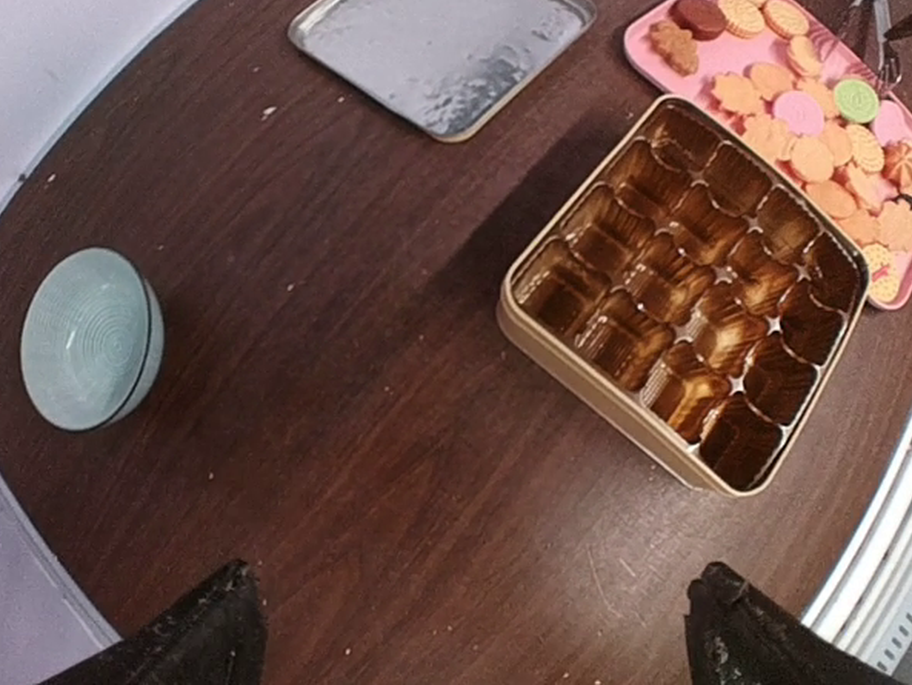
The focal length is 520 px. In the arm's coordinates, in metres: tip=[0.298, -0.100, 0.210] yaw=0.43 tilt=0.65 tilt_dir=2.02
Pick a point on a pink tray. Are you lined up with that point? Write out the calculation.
Pink tray: at (725, 54)
Going straight down, the gripper lands at: (480, 500)
Offset right in the image ~ 0.204 m
Offset up in the image ~ 0.334 m
Image right, in the arm's axes = (cos(yaw), sin(yaw)) = (cos(0.43), sin(0.43)) = (0.909, 0.417)
Image up, in the arm's axes = (-sin(yaw), cos(yaw)) = (-0.417, 0.909)
Move = offset right * image right + offset up * image up = 0.204 * (0.909, 0.417) + 0.334 * (-0.417, 0.909) = (0.046, 0.389) m
Goal = tip + move = (0.298, -0.100) + (0.046, 0.389) = (0.344, 0.289) m
Distance to move = sqrt(0.046**2 + 0.389**2) = 0.392 m
Lined up (within 0.02 m)? 0.392 >= 0.02, so no
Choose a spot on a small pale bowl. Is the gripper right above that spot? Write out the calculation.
Small pale bowl: at (93, 330)
Going straight down, the gripper lands at: (480, 500)
Offset right in the image ~ -0.255 m
Offset up in the image ~ 0.093 m
Image right, in the arm's axes = (cos(yaw), sin(yaw)) = (cos(0.43), sin(0.43)) = (0.909, 0.417)
Image up, in the arm's axes = (-sin(yaw), cos(yaw)) = (-0.417, 0.909)
Move = offset right * image right + offset up * image up = -0.255 * (0.909, 0.417) + 0.093 * (-0.417, 0.909) = (-0.271, -0.022) m
Goal = tip + move = (0.298, -0.100) + (-0.271, -0.022) = (0.027, -0.122) m
Distance to move = sqrt((-0.271)**2 + (-0.022)**2) = 0.272 m
Lined up (within 0.02 m)? 0.272 >= 0.02, so no
